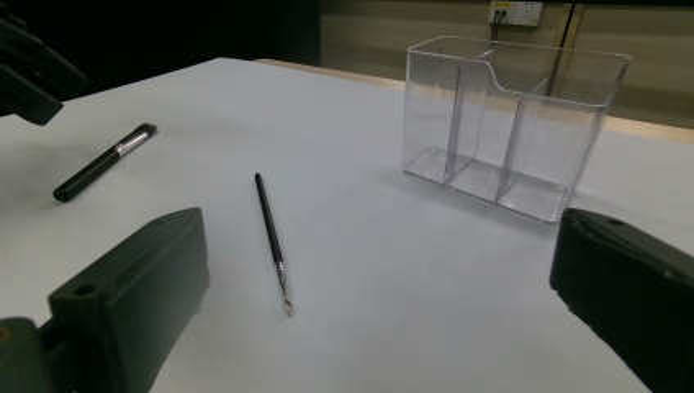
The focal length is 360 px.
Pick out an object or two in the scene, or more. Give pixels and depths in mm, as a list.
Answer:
- thin brush (272, 238): 234 mm
- organizer (511, 123): 223 mm
- thick brush (103, 164): 320 mm

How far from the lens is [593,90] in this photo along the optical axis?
22.9 cm

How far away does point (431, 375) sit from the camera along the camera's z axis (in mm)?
159

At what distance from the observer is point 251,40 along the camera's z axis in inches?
43.66

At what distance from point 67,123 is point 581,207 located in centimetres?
54.4

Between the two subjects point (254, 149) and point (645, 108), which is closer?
point (254, 149)

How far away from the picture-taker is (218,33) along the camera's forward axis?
100.3 cm

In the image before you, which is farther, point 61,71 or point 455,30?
point 455,30

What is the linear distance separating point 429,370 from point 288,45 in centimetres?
127.9

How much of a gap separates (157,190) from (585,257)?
11.93 inches

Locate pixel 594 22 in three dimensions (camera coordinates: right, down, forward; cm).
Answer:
(82.2, -57.5, 116.0)

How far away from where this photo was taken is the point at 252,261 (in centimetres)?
22.4

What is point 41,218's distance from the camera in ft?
0.880

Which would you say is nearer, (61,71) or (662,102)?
(61,71)

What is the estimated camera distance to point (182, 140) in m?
0.375

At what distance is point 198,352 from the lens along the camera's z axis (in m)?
0.173

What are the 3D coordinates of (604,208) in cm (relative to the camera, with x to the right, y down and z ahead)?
(18.6, 0.9, 25.3)

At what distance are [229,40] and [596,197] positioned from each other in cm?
104.8
